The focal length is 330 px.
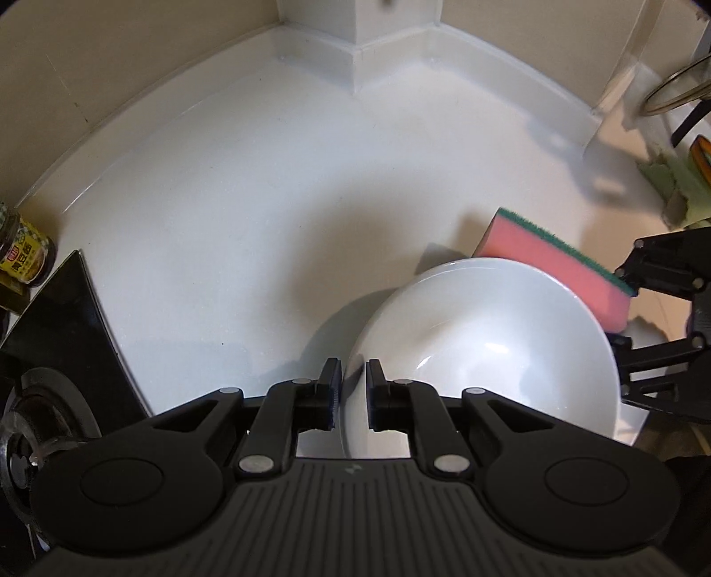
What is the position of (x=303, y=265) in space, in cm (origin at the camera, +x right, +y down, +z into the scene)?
(-4.1, -2.0, 25.1)

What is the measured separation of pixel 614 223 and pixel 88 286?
53.4cm

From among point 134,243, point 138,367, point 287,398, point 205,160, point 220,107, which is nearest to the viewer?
point 287,398

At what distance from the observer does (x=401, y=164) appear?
0.290m

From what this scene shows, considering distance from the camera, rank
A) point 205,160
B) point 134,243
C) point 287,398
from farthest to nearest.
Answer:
point 205,160, point 134,243, point 287,398

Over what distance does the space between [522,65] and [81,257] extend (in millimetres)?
534

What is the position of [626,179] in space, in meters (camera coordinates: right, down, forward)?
(0.337, -0.140, 0.294)

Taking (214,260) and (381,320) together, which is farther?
(214,260)

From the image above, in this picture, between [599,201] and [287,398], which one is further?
[599,201]

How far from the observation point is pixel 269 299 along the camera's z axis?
9.46 inches

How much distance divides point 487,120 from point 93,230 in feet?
1.482

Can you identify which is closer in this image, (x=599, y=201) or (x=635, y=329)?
(x=635, y=329)

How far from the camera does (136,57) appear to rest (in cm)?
23.7

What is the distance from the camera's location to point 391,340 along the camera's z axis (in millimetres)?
166

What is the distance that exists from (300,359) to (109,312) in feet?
0.606

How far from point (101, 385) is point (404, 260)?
0.272m

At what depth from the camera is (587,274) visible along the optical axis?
0.532 feet

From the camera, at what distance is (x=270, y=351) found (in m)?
0.226

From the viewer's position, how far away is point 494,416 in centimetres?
7.5

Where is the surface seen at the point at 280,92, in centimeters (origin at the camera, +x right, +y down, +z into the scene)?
(-9.1, -23.6, 33.8)

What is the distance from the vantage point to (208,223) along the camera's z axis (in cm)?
26.8

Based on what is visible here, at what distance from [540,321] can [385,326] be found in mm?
91

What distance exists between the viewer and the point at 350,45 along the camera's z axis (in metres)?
0.290
